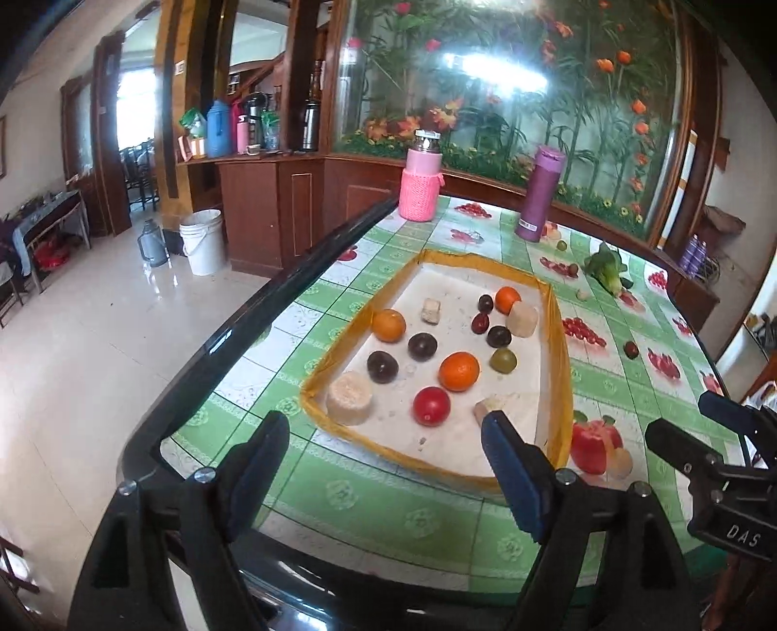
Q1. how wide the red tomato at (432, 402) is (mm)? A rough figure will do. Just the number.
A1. 29

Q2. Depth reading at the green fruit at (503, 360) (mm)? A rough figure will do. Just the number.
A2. 271

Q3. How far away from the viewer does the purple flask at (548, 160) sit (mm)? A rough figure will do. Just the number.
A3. 467

